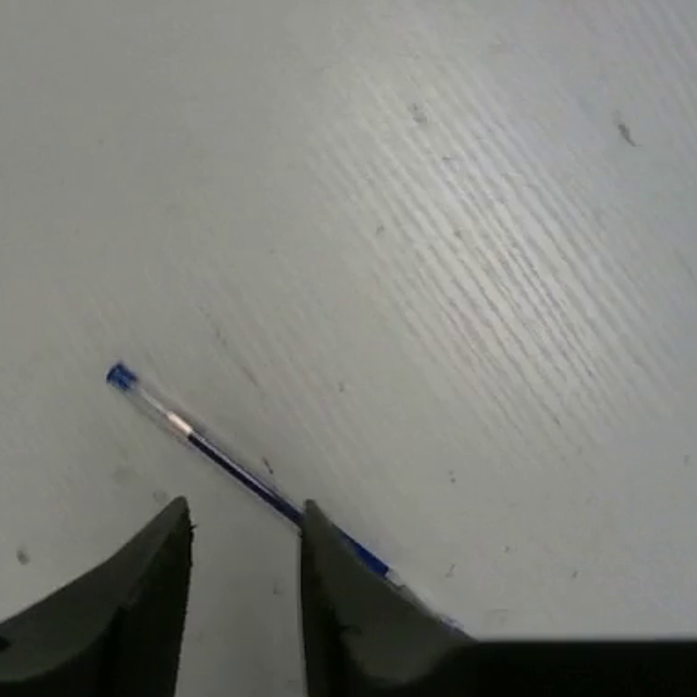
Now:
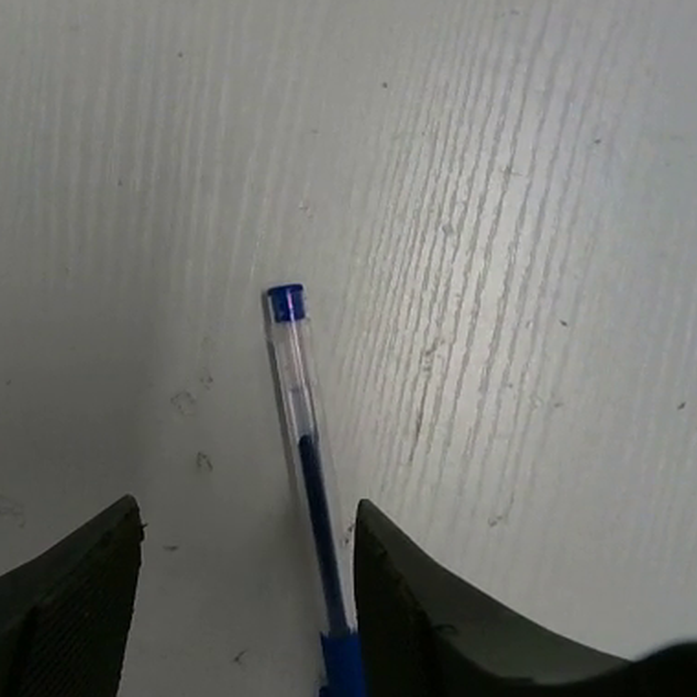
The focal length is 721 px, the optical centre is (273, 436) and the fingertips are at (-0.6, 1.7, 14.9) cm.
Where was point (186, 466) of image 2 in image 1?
[149, 505]
